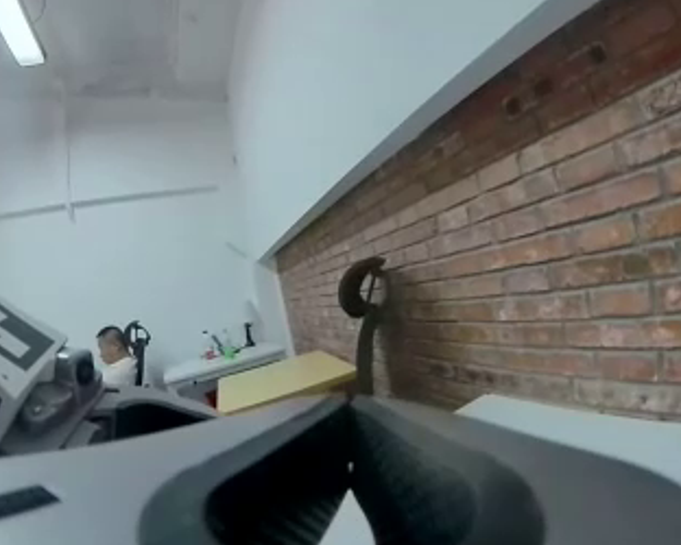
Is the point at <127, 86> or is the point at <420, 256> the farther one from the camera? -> point at <127, 86>
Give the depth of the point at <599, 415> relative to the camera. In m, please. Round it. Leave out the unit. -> 0.5
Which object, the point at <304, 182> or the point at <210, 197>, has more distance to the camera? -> point at <210, 197>
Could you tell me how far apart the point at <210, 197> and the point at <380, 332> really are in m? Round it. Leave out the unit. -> 2.0
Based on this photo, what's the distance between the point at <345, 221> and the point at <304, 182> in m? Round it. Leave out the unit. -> 0.2
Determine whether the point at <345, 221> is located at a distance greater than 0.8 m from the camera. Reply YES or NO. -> YES.
